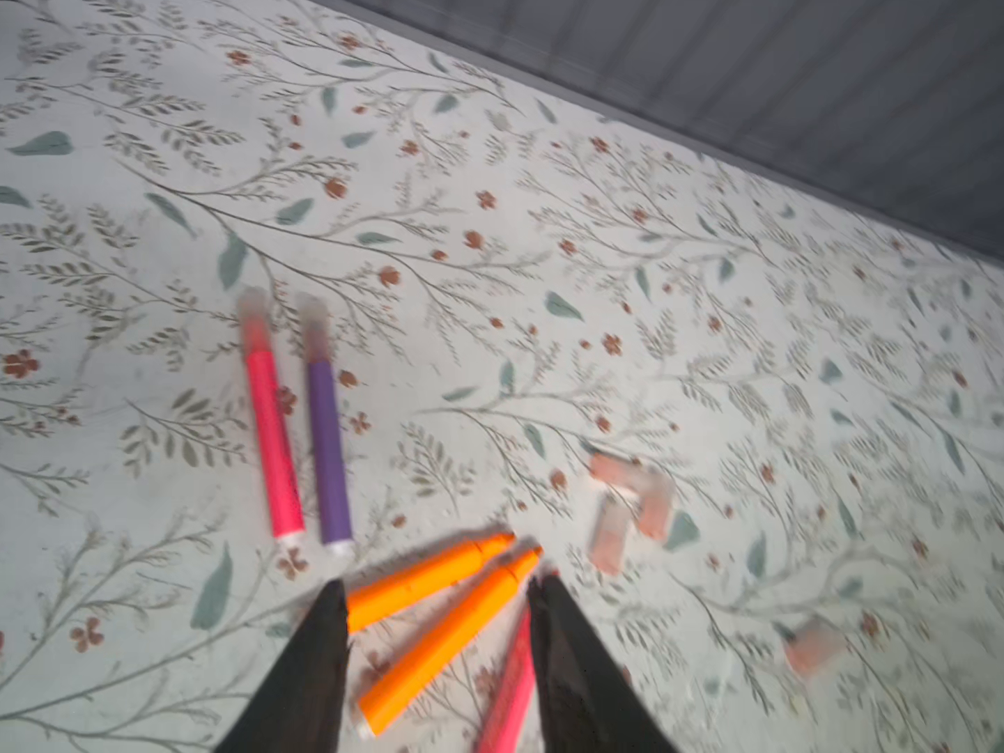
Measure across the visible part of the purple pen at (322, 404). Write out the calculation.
Actual span ~ 13.4 cm
Endpoints: (312, 299), (337, 546)
Span in the image = sqrt((337 - 312)**2 + (546 - 299)**2) = 248 px
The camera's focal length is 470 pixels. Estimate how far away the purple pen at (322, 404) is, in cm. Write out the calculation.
Depth = focal length * actual span / span in the image = 470 * 13.4 / 248 = 25.4 cm
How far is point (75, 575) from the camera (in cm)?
21.2
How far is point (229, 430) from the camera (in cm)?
25.4
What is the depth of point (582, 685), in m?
0.070
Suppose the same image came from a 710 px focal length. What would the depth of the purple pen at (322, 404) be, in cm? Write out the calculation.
Depth = focal length * actual span / span in the image = 710 * 13.4 / 248 = 38.4 cm
